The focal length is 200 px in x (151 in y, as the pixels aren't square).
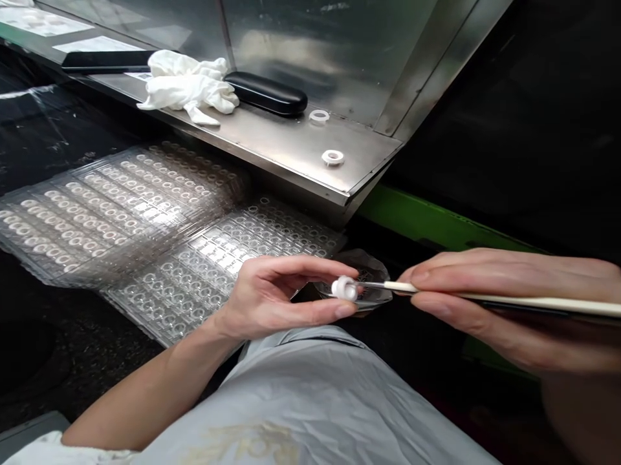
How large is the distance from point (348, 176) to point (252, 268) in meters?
0.17

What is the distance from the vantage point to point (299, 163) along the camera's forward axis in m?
0.24

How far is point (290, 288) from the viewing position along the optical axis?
7.83 inches

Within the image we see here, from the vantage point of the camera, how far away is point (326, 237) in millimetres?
584

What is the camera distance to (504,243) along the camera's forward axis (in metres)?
0.50

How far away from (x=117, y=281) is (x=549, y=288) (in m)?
0.66

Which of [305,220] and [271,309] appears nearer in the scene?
[271,309]

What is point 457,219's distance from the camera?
0.51 m

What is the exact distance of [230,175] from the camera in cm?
54.6

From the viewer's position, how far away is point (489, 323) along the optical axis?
95 millimetres

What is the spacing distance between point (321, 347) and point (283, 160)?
357 millimetres

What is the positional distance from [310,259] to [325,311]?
1.91 inches

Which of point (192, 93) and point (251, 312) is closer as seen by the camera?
point (251, 312)

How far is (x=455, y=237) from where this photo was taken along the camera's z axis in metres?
0.57

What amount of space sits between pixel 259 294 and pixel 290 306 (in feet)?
0.09

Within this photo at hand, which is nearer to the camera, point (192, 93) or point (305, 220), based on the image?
point (192, 93)

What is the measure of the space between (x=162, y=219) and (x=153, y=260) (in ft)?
0.47

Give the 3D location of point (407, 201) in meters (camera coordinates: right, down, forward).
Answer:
(0.256, -0.109, 0.539)

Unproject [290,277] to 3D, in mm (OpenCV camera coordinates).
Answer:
(-19, 57, 192)

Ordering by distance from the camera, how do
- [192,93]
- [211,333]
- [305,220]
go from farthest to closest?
[305,220] → [192,93] → [211,333]

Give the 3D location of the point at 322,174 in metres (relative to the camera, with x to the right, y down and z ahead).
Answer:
(0.014, -0.088, 0.232)

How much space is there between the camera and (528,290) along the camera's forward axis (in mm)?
81

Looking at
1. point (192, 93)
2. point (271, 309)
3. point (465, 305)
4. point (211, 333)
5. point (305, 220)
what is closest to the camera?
point (465, 305)
